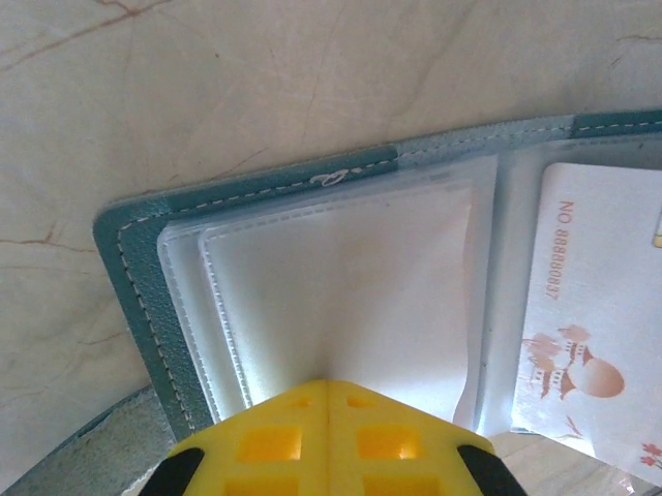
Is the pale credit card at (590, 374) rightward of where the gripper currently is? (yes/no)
Yes

